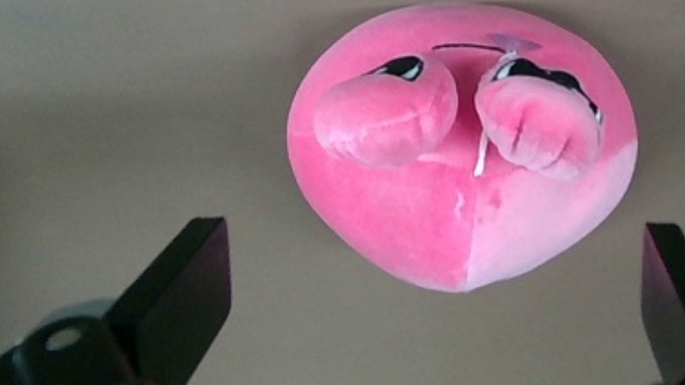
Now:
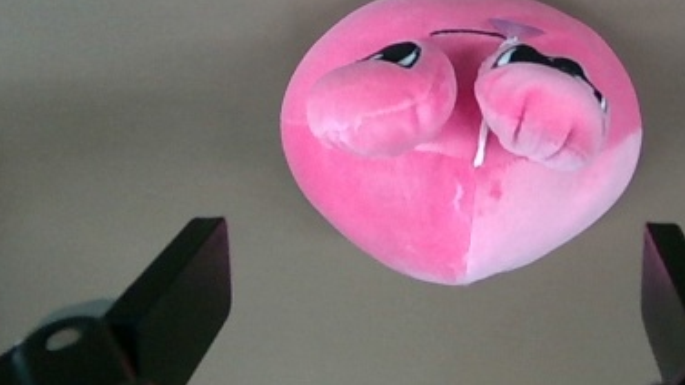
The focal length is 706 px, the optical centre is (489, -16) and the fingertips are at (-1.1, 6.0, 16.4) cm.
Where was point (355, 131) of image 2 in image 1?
[360, 142]
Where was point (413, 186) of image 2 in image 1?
[415, 195]
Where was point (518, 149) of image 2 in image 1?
[517, 159]
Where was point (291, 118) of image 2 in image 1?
[298, 130]
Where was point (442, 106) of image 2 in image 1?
[444, 117]
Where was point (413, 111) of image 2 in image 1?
[416, 123]
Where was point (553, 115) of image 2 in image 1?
[550, 126]
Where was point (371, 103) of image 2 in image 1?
[376, 115]
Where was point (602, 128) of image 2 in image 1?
[597, 138]
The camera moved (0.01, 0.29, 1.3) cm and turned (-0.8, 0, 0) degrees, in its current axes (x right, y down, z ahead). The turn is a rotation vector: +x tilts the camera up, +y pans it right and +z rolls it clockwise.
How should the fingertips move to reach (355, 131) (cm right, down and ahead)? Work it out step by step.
Match in image 1: (360, 142)
Lens distortion: small
Corrected for the turn = (360, 142) rotated by (0.8, 0, 0) degrees = (360, 132)
Shift in x = 360 - 355 = 5 px, too small to triangulate
Depth ≈ 24.5 cm
Right of the camera = (x - centre x) · depth / focal length = (355 - 489) · 24.5 / 706 = -4.7 cm
Down from the camera = (y - centre y) · depth / focal length = (131 - (-16)) · 24.5 / 706 = 5.1 cm
Offset = (right, down, depth) - fingertips = (-4.7, 5.1, 24.5) - (-1.1, 6.0, 16.4) = (-3.6, -0.9, 8.1) cm
Would the fingertips close on that exact spot? no
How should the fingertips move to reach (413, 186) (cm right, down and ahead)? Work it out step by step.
Match in image 1: (415, 195)
Lens distortion: small
Corrected for the turn = (415, 195) rotated by (0.8, 0, 0) degrees = (415, 184)
Shift in x = 415 - 413 = 2 px, too small to triangulate
Depth ≈ 30.1 cm
Right of the camera = (x - centre x) · depth / focal length = (413 - 489) · 30.1 / 706 = -3.2 cm
Down from the camera = (y - centre y) · depth / focal length = (186 - (-16)) · 30.1 / 706 = 8.6 cm
Offset = (right, down, depth) - fingertips = (-3.2, 8.6, 30.1) - (-1.1, 6.0, 16.4) = (-2.1, 2.6, 13.7) cm
Would the fingertips close on that exact spot? no
